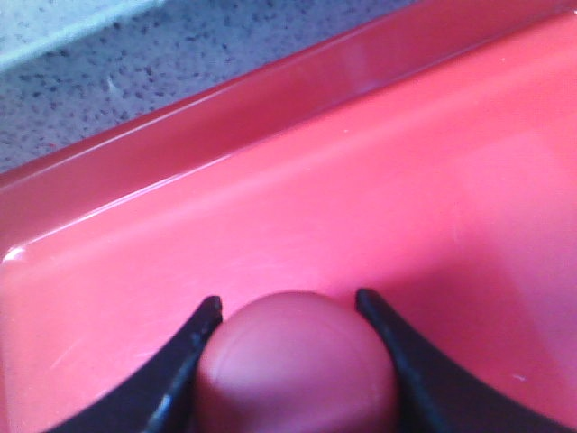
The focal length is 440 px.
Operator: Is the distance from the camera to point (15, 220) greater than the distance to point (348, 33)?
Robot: yes
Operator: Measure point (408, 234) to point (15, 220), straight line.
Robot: about 16.4 centimetres
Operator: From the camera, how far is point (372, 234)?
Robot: about 17.5 centimetres
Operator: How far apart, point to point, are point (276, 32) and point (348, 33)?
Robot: about 3.0 centimetres
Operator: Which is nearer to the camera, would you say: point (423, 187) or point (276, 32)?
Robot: point (276, 32)
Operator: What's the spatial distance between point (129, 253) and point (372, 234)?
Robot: about 10.4 centimetres
